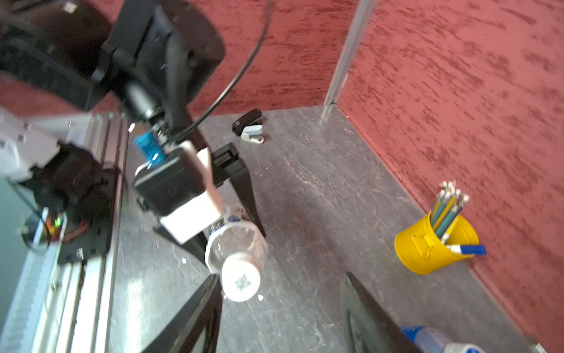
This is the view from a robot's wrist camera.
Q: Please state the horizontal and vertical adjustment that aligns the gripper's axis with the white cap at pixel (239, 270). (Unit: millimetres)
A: left 30 mm; down 39 mm
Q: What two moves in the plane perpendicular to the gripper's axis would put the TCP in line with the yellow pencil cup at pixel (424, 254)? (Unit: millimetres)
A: right 286 mm; down 222 mm
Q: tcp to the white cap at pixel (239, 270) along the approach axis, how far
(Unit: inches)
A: about 1.6 in
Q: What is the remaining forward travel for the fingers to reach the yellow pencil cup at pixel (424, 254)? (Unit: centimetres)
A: about 22.3 cm
